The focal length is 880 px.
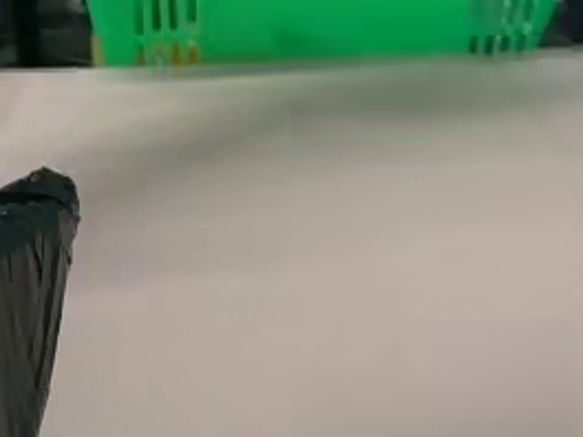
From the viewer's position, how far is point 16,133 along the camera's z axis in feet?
1.758

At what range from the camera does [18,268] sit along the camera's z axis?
8.2cm

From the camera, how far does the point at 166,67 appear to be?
622mm

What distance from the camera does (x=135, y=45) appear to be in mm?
621

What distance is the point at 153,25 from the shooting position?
611mm
